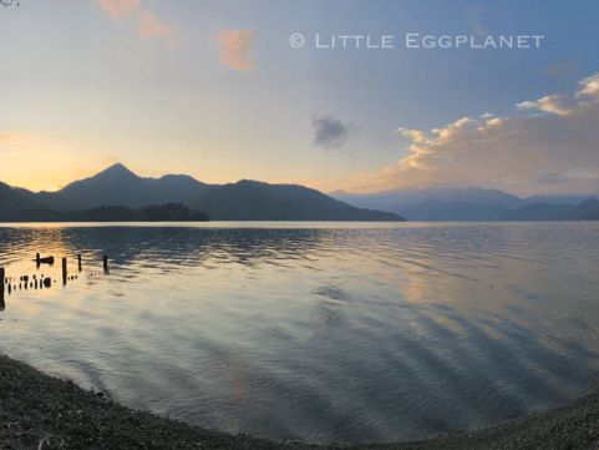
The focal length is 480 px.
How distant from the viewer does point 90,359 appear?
81.1 ft

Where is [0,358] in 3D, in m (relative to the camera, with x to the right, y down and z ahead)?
(-12.99, 5.79, 20.74)

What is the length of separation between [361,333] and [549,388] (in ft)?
39.3

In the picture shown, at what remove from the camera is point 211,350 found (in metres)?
26.5

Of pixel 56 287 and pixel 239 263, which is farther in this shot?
pixel 239 263

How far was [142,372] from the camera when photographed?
897 inches

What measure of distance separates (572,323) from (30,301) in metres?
43.3

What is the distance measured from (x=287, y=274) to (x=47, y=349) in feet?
118

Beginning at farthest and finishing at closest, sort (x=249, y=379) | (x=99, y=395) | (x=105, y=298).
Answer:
1. (x=105, y=298)
2. (x=249, y=379)
3. (x=99, y=395)

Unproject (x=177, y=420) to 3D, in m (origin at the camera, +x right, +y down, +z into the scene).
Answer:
(-4.32, 6.91, 17.00)

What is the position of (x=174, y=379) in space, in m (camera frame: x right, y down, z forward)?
(-5.66, 7.01, 21.83)

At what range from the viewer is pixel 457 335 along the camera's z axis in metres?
29.7

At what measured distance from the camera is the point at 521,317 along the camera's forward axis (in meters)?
35.4

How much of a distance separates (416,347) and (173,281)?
3452cm

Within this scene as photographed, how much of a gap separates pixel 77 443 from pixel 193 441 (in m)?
3.40

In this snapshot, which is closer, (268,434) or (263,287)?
(268,434)

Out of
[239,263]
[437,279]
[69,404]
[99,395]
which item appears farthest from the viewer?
[239,263]

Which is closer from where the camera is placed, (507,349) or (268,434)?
(268,434)

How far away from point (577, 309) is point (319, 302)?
799 inches

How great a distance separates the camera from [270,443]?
49.7 feet

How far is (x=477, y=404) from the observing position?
62.4ft

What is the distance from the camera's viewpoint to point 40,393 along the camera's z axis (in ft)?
50.2

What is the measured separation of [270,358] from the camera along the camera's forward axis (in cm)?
2542
